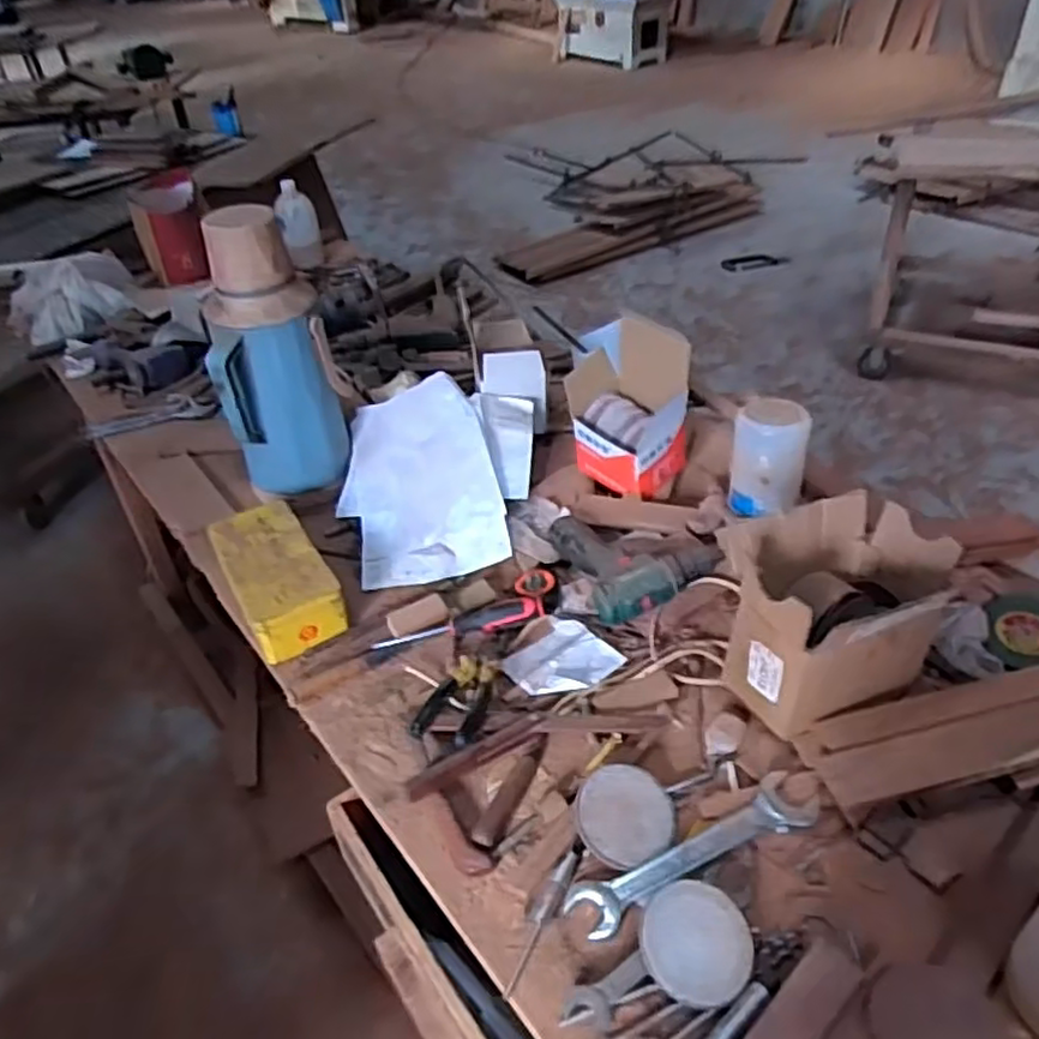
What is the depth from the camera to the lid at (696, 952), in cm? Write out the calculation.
Edges: (695, 879), (695, 1009)
True size across the line of sight ≈ 11.0 cm
Apparent size = 1009 - 879 = 130 px
Focal length ≈ 790 px
Distance from the camera = focal length × true size / apparent size = 790 × 11.0 / 130 = 66.8 cm
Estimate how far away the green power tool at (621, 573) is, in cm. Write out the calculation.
Edges: (547, 533), (714, 568)
True size across the line of sight ≈ 21.9 cm
Apparent size = √((714 - 547)² + (568 - 533)²) = 171 px
Distance from the camera = focal length × true size / apparent size = 790 × 21.9 / 171 = 101.2 cm
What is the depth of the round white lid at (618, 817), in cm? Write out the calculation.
Edges: (624, 764), (624, 871)
True size across the line of sight ≈ 10.3 cm
Apparent size = 871 - 764 = 107 px
Distance from the camera = focal length × true size / apparent size = 790 × 10.3 / 107 = 76.0 cm
